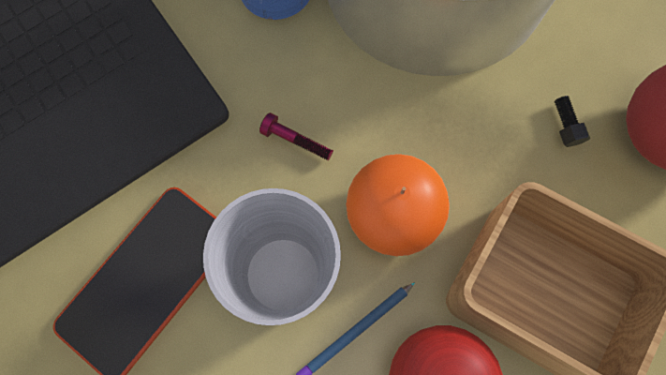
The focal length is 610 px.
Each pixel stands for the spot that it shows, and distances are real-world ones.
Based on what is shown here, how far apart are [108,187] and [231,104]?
0.393 ft

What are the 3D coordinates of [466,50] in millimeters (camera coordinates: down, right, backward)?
(-104, 100, -464)

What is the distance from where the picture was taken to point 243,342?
0.448 metres

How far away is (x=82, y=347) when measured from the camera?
17.24 inches

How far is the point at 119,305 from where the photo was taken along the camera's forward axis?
44.6 cm

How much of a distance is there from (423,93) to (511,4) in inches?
4.45

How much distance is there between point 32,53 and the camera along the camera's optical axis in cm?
49.8

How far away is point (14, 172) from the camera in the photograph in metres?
0.470

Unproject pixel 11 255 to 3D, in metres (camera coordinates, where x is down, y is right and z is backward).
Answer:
(0.052, -0.248, -0.455)

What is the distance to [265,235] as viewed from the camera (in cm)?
44.8

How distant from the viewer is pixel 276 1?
1.604 ft

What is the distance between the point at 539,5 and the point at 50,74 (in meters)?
0.387

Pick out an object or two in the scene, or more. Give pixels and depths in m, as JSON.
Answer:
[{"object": "bin", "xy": [569, 290], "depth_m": 0.457}, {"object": "laptop", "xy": [14, 108], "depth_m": 0.486}, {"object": "bolt", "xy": [292, 136], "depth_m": 0.477}, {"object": "cup", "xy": [272, 257], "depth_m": 0.461}]

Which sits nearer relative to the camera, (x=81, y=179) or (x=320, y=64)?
(x=81, y=179)

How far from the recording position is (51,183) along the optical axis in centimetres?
46.8

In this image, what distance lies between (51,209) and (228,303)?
193mm
